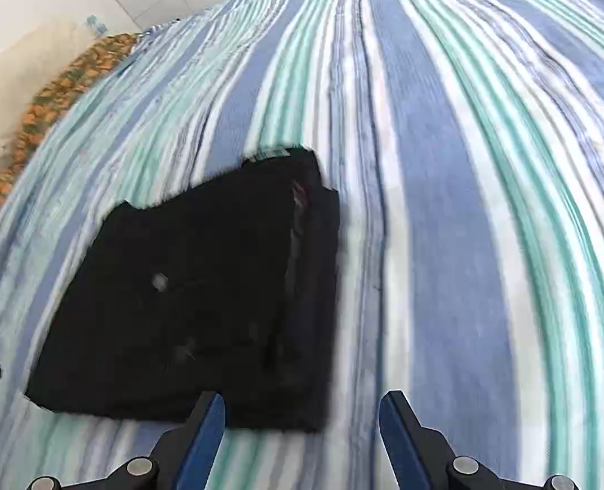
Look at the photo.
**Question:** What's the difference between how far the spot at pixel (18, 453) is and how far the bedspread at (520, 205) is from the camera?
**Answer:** 5.5 centimetres

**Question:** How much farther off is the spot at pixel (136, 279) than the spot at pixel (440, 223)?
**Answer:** 3.7 centimetres

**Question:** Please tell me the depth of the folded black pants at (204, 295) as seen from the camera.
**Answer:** 19.0 centimetres

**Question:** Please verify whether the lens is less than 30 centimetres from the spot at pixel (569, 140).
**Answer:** yes

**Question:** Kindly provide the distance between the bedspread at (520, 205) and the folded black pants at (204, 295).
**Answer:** 19.8 centimetres

